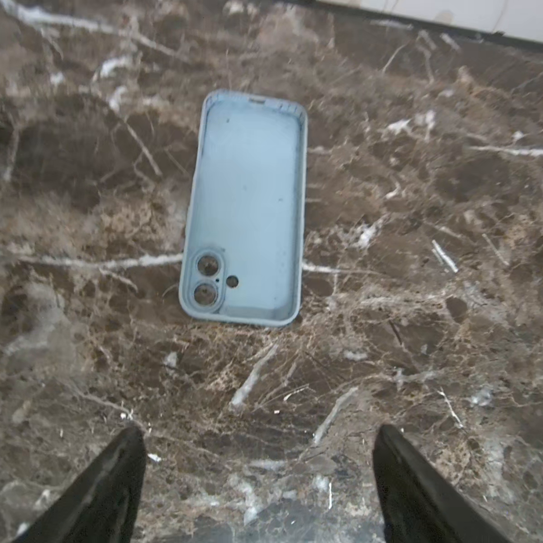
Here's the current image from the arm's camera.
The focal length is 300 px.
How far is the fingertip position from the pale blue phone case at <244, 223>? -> approx 5.4 inches
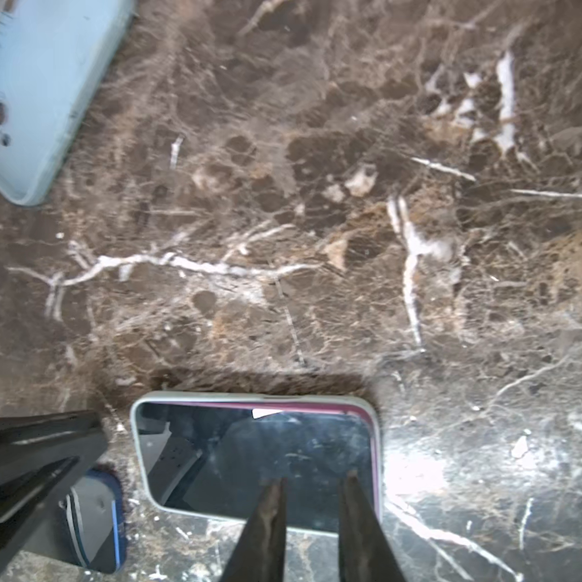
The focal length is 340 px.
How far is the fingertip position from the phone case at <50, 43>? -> approx 11.0 inches
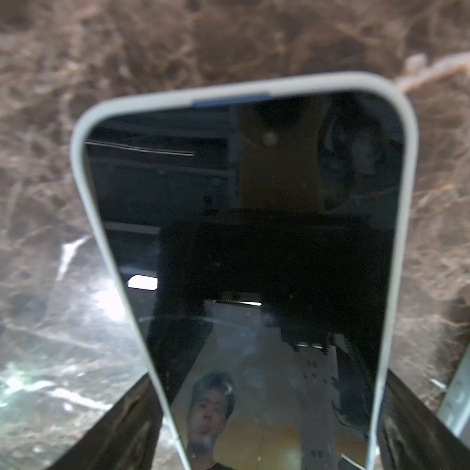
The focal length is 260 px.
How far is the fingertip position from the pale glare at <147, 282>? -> approx 2.1 inches
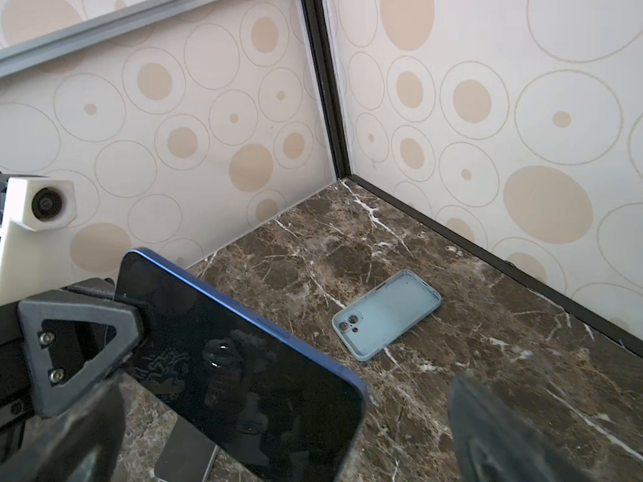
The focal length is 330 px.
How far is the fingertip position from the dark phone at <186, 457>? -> approx 15.8 inches
